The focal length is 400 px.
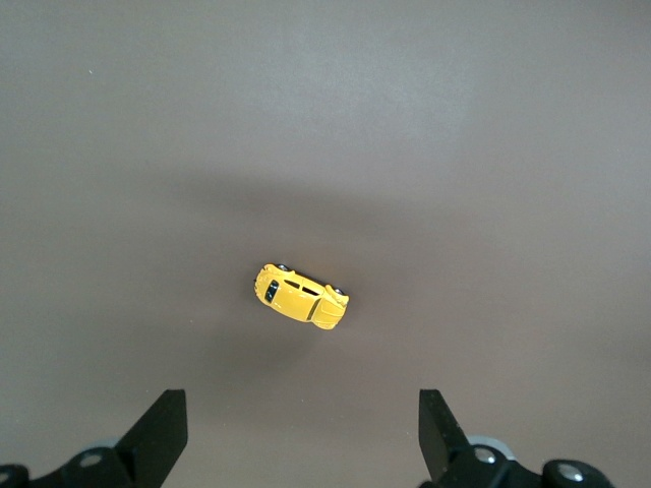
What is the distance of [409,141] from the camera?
41.2cm

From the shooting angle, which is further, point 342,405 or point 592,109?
point 342,405

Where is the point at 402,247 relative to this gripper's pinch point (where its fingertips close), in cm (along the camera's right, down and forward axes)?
(9.3, -6.3, 28.0)

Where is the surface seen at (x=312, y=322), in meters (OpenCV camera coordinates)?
(-0.018, 0.084, 0.444)

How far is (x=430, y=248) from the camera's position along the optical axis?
1.460 ft

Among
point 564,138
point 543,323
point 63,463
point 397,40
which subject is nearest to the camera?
point 397,40

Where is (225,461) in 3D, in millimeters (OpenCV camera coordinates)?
(-139, 286, 526)

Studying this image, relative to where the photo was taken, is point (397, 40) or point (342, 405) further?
point (342, 405)

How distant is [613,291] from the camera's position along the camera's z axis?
461 mm

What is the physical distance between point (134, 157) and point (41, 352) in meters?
0.28

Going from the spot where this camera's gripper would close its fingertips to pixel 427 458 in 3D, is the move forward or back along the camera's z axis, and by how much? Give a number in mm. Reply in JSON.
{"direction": "back", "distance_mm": 30}

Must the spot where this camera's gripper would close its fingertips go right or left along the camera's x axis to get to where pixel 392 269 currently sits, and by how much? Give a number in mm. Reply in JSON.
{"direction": "right", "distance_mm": 83}

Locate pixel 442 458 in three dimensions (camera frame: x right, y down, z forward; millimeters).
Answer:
(35, 64, 119)

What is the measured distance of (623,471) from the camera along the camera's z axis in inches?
21.13

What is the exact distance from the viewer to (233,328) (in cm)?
47.2

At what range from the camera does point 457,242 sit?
0.44 meters

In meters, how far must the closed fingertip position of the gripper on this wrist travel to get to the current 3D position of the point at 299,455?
0.42

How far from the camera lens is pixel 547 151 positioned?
0.42 m

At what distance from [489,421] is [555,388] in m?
0.09

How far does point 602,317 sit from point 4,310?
71.4 centimetres

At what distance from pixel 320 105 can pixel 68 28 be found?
0.26m

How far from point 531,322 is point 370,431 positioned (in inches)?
9.65

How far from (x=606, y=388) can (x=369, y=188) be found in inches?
15.83

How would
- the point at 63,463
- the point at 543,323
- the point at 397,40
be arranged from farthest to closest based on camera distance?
the point at 63,463
the point at 543,323
the point at 397,40

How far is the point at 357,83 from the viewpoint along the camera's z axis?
1.301 feet

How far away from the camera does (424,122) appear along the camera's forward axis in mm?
407

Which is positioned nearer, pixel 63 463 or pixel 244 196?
pixel 244 196
